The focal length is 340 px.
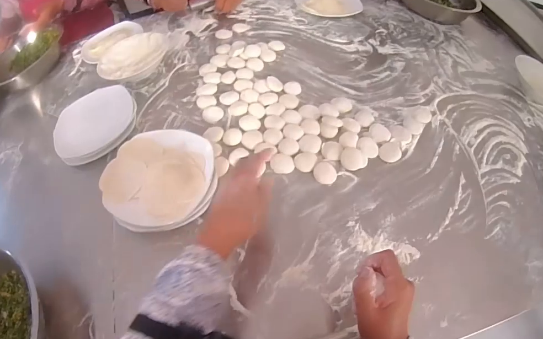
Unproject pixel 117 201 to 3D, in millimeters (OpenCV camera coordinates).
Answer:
(-234, 44, 478)

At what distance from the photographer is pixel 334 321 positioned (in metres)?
0.416

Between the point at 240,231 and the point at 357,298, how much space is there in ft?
0.463

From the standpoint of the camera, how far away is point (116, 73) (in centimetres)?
66.1

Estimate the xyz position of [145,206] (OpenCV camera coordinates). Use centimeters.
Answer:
(-18.3, 5.1, 46.7)

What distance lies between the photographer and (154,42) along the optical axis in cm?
70.4

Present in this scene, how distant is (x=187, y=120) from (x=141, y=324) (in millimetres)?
419

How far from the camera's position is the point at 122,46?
0.710 meters

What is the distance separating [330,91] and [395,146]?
16.5 centimetres

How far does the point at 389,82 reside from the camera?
650 millimetres

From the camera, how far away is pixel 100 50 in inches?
29.12

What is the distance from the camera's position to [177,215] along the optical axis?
462 millimetres

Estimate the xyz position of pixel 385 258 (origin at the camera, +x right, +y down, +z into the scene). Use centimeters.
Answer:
(12.2, 8.8, 33.3)

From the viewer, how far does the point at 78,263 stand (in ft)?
1.541

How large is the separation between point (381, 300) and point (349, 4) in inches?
29.21

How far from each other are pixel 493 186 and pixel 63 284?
0.755 meters

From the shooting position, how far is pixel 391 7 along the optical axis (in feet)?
2.669
